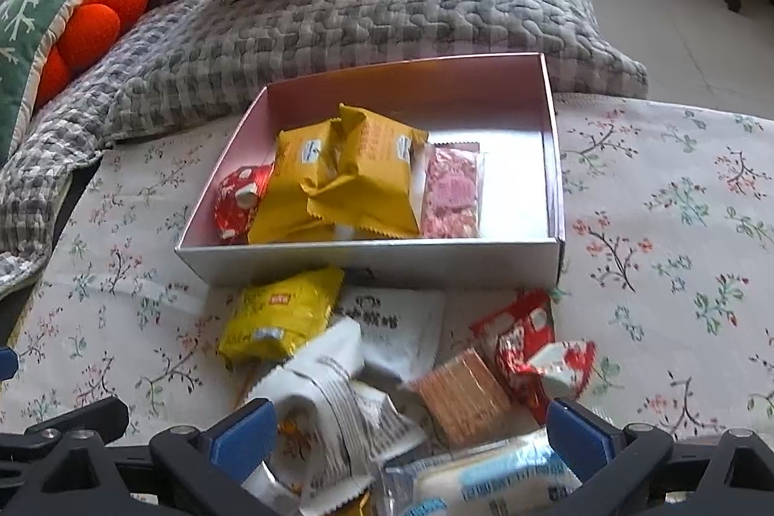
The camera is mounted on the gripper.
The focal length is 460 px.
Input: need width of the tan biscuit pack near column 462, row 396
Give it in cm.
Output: 3.7
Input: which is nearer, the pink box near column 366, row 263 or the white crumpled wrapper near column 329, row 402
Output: white crumpled wrapper
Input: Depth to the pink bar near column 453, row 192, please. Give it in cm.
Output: 28.1
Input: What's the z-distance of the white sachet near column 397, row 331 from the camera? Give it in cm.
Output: 25.6
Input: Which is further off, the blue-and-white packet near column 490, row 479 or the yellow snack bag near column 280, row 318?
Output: yellow snack bag
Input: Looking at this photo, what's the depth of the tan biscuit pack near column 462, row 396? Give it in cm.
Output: 22.3
